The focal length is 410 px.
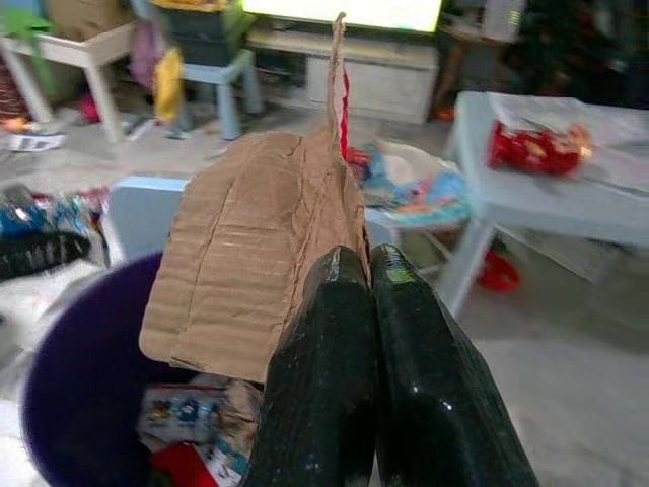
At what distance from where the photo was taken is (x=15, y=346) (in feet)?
3.508

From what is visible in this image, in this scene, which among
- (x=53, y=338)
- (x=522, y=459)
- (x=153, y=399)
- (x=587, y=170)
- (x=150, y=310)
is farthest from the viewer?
(x=587, y=170)

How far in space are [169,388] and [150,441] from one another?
70 mm

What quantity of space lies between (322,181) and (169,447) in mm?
547

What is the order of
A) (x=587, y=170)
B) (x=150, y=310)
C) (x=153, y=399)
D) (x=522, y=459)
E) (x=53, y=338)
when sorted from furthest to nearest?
1. (x=587, y=170)
2. (x=153, y=399)
3. (x=53, y=338)
4. (x=150, y=310)
5. (x=522, y=459)

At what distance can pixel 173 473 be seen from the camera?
1.765 feet

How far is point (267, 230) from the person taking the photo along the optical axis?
0.484ft

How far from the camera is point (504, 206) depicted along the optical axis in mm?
820

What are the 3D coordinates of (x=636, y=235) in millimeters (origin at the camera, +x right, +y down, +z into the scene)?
(619, -3, 809)

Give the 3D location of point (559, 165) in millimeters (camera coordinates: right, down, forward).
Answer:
(490, -148, 849)

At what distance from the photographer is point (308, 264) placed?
0.136 meters

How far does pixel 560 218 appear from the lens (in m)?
0.811

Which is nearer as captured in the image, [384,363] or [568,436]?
[384,363]

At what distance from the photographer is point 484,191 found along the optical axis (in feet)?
2.771

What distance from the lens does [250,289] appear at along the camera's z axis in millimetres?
137

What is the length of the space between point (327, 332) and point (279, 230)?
0.088 m

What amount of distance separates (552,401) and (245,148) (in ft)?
3.621

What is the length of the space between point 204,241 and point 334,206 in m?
0.048

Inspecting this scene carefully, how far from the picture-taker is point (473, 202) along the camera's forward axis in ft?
2.812

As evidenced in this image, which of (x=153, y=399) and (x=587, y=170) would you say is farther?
(x=587, y=170)

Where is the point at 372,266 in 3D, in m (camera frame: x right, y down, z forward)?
(0.012, 0.007, 0.102)

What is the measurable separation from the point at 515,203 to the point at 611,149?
342mm

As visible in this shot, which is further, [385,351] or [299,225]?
[299,225]
